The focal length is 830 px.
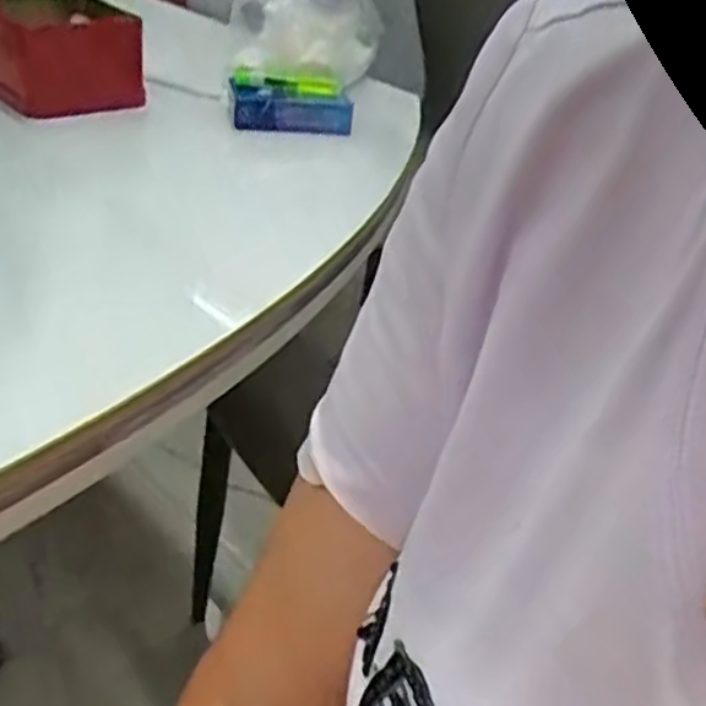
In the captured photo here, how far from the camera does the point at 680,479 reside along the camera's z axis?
18.5cm

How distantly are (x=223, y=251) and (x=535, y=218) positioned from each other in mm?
592

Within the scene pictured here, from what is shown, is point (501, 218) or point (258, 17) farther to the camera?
point (258, 17)

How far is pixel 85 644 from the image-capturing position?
1.160 meters

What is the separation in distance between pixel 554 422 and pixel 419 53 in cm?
63.4

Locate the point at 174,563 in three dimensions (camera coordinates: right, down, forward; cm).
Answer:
(-26.4, 31.1, 122.8)

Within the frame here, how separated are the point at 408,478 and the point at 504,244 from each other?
78 millimetres

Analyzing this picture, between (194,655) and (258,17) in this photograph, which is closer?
(258,17)

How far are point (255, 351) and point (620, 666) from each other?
0.265m

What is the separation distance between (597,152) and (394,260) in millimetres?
83

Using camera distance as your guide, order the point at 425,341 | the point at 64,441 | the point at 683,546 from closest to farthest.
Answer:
the point at 683,546, the point at 425,341, the point at 64,441

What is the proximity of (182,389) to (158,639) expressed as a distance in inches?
39.56

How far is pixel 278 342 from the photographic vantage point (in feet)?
1.442

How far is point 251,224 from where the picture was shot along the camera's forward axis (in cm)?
77.3

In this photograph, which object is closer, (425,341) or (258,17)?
(425,341)

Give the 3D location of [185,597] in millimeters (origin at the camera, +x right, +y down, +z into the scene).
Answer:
(-256, 373, 1266)

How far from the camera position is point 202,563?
3.531 ft

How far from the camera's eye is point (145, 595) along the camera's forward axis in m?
1.211

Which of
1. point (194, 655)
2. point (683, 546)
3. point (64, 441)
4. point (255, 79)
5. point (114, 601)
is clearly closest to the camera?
point (683, 546)

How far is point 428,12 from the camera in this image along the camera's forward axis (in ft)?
2.642

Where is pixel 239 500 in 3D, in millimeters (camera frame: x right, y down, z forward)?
(-168, 218, 1224)

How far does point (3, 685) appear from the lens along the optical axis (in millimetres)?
1086

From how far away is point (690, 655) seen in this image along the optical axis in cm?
18.1
